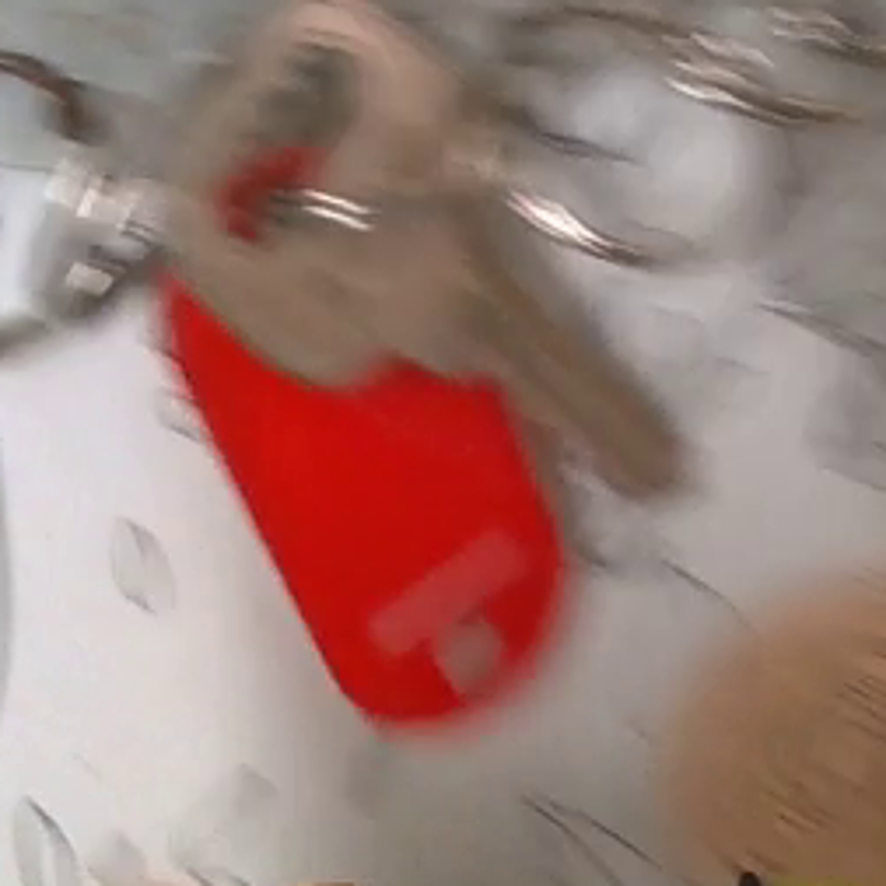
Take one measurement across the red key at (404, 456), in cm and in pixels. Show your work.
Real size ≈ 2.2 cm
Endpoints: (256, 533), (502, 406)
Size in pixels = √((502 − 256)² + (533 − 406)²) = 277 px
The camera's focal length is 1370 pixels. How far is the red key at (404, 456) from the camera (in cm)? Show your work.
Depth = focal length × real size ÷ size in pixels = 1370 × 2.2 ÷ 277 = 10.9 cm
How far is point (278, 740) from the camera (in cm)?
11.7
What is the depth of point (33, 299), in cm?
10.4
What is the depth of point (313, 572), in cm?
11.1
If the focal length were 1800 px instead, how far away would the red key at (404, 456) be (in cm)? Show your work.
Depth = focal length × real size ÷ size in pixels = 1800 × 2.2 ÷ 277 = 14.3 cm
